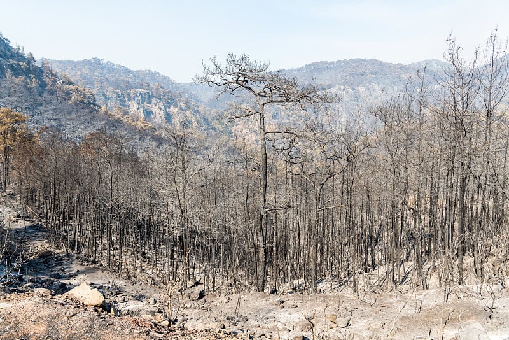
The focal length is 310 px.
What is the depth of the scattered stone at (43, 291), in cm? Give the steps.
Edges: (35, 291), (50, 292)
Real size ≈ 31.1 cm
Apparent size = sqrt((50 - 35)^2 + (292 - 291)^2) = 15 px
Distance from the camera = focal length * real size / apparent size = 310 * 31.1 / 15 = 642.7 cm
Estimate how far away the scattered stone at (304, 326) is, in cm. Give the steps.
Edges: (296, 325), (313, 325)
Real size ≈ 33.9 cm
Apparent size = 313 - 296 = 17 px
Distance from the camera = focal length * real size / apparent size = 310 * 33.9 / 17 = 618.2 cm
